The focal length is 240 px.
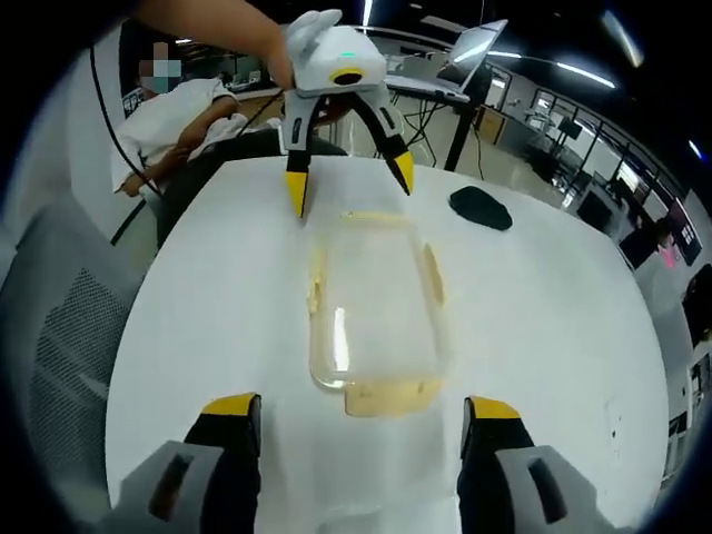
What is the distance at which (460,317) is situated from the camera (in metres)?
0.202

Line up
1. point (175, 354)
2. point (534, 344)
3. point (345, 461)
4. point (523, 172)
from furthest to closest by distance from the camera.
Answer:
point (523, 172), point (534, 344), point (175, 354), point (345, 461)

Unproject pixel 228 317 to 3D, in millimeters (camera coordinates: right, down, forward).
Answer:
(-110, 27, 177)

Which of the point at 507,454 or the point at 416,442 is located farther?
the point at 416,442

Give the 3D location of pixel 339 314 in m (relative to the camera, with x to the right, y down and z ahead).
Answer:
(-0.015, 0.023, 0.192)

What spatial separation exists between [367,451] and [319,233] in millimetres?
210

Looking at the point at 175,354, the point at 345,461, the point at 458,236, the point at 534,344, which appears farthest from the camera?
the point at 458,236

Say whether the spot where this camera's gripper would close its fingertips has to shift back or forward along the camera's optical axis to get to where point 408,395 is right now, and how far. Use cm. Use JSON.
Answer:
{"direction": "forward", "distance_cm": 2.0}

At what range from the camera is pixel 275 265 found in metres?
0.214

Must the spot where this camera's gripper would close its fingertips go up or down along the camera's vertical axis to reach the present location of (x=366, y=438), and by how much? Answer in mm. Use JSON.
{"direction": "down", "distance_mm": 50}

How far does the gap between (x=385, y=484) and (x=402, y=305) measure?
14.8 cm

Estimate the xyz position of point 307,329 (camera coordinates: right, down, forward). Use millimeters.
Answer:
(-40, 35, 181)

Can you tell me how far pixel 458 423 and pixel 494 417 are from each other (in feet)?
0.286

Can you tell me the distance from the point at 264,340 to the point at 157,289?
0.143 meters

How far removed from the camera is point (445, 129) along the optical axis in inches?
113.36

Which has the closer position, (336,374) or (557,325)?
(336,374)

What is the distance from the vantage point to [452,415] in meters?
0.149

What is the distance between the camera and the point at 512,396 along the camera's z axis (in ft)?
0.519

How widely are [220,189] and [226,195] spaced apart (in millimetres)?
25

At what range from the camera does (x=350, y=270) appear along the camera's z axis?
0.220 meters

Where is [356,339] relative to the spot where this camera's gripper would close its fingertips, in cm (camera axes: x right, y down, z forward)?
(-1.2, -1.3, 5.2)

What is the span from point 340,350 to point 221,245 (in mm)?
172

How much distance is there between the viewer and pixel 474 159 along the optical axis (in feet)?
8.178

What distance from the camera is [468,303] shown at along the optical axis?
0.213 m

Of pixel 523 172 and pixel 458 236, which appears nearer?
pixel 458 236

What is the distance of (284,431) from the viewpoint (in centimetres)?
13.3

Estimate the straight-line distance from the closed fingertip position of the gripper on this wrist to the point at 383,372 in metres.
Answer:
0.040
